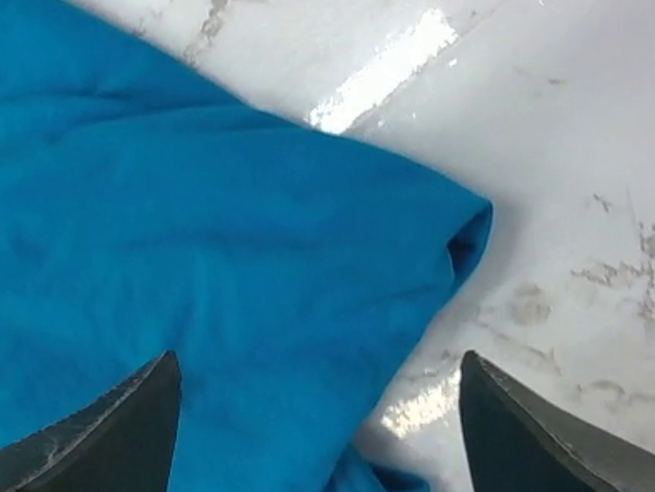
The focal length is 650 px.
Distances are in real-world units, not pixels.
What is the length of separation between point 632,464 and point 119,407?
80 millimetres

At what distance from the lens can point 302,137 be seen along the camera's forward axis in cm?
20.6

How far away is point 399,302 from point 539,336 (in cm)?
4.7

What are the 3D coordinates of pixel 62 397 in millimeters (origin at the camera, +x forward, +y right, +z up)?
(241, -100, -57)

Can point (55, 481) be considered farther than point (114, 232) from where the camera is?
No

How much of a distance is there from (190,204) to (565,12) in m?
0.129

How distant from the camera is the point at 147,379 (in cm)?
12.7

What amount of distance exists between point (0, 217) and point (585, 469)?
0.236m

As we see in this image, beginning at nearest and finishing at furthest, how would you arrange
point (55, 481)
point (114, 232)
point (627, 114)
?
point (55, 481) → point (627, 114) → point (114, 232)

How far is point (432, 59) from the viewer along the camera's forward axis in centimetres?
20.7

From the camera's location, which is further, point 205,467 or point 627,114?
point 205,467

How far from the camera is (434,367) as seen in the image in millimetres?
217

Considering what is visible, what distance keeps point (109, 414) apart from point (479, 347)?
13.5 centimetres

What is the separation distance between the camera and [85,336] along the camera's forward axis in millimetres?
238

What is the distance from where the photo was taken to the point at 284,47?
8.89 inches

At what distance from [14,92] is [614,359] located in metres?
0.234

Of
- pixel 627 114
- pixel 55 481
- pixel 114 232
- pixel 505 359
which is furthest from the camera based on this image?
pixel 114 232

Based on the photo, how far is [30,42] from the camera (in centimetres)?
24.8

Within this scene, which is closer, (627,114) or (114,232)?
(627,114)

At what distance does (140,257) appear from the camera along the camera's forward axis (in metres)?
0.227

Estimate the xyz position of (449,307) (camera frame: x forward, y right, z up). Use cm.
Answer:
(21.3, 4.0, -2.0)

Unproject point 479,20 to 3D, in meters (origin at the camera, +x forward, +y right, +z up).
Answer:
(0.200, 0.046, 0.068)

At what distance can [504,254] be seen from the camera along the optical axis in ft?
0.670
